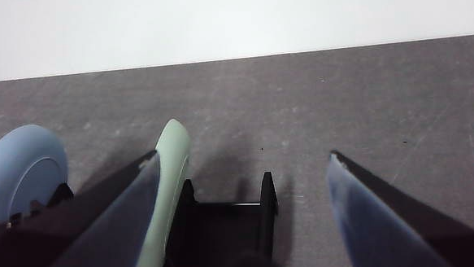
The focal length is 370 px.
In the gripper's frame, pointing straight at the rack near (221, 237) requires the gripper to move down.
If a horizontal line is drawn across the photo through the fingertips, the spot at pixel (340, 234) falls below it.
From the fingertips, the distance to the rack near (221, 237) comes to 40.6 cm.
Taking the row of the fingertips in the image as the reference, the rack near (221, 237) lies below it.
